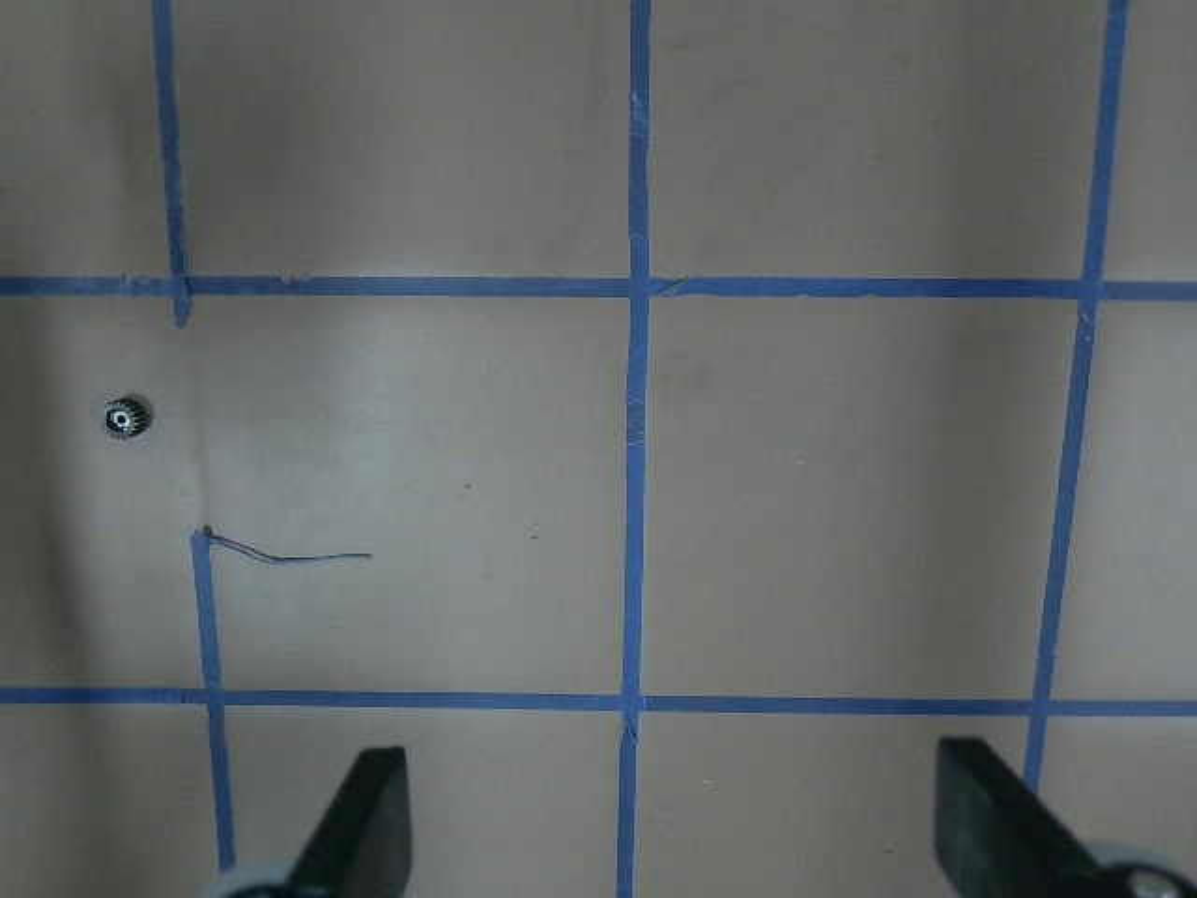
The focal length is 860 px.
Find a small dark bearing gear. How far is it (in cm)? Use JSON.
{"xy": [126, 416], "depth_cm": 47.3}
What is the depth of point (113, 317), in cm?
46.8
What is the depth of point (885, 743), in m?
0.514
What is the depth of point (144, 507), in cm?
48.9
